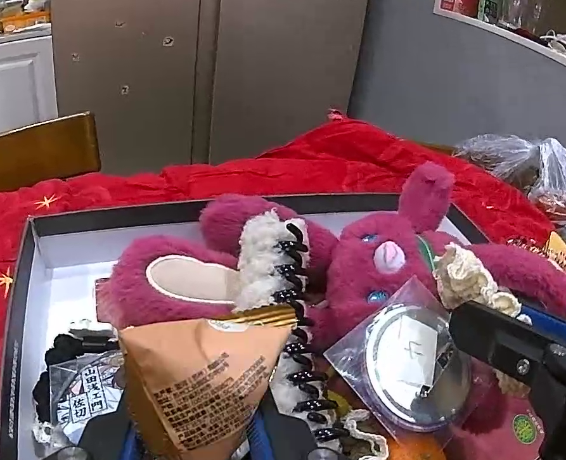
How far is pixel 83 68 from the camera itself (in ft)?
2.87

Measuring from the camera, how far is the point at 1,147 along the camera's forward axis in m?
0.36

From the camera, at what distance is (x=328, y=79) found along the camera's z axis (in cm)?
116.8

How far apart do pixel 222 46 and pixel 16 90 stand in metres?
0.80

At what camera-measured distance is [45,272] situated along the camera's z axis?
19.4 centimetres

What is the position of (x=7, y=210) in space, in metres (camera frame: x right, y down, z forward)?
(-0.212, -0.022, 0.249)

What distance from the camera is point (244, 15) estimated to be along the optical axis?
95.8 cm

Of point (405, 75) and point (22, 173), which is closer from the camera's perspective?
point (22, 173)

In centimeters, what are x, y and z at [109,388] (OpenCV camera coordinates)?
(-6.1, 5.7, 12.1)

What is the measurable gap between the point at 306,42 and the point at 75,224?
41.32 inches

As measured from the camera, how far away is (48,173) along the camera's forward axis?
1.253ft

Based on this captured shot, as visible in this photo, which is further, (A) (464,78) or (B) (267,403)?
(A) (464,78)

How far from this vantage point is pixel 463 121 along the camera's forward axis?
919 millimetres

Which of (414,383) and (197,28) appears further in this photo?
(197,28)

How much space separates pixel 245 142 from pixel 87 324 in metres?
1.09

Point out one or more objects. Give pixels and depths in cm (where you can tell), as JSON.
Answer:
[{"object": "brushed-steel fridge", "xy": [204, 1], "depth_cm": 90.1}, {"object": "clear bag", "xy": [407, 369]}]

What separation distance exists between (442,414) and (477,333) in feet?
0.11

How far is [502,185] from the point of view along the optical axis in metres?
0.45
